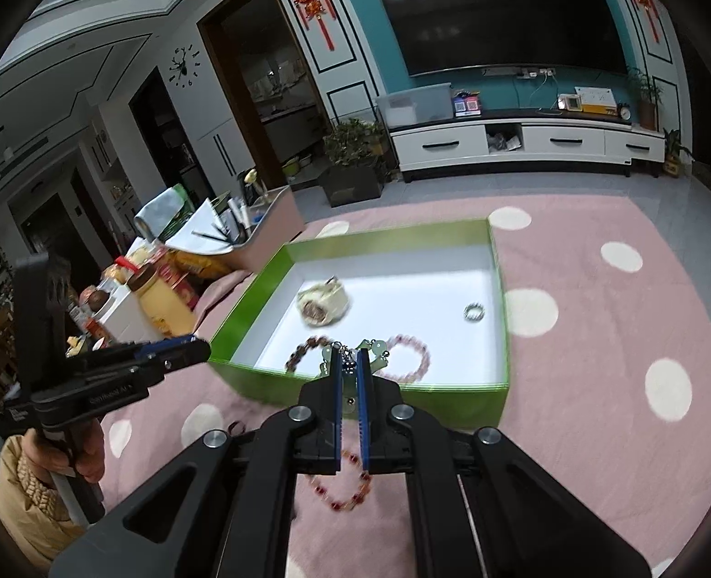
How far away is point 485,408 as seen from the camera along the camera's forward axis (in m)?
0.159

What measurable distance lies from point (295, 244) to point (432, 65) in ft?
5.981

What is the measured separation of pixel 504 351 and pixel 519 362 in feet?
0.290

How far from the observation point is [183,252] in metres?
0.472

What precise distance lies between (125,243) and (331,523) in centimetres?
484.1

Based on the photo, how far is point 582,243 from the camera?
0.293 metres

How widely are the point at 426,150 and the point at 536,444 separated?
176.7 cm

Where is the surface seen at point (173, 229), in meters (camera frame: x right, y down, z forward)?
(-0.455, -0.147, 0.587)

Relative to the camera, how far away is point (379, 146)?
177.2 cm

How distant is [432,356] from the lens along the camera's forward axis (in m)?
0.257

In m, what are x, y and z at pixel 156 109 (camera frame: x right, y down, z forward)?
(-2.802, -2.530, 2.603)

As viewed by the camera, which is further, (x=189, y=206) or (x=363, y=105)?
(x=363, y=105)

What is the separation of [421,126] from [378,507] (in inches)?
70.75

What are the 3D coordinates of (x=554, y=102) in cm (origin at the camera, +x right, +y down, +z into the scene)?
(136.5, -126.3, 122.1)

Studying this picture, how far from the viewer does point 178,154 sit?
10.348 feet

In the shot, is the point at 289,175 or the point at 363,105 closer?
the point at 363,105

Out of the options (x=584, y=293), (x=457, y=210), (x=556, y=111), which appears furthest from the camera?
(x=556, y=111)

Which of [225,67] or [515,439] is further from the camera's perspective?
[225,67]

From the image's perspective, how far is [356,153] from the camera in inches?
72.09

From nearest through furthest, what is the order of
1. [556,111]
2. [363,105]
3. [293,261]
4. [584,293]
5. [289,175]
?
[584,293] → [293,261] → [556,111] → [363,105] → [289,175]

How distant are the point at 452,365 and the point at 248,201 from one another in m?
0.516

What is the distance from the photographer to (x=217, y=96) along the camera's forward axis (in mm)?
1973

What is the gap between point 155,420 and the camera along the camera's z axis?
291 mm
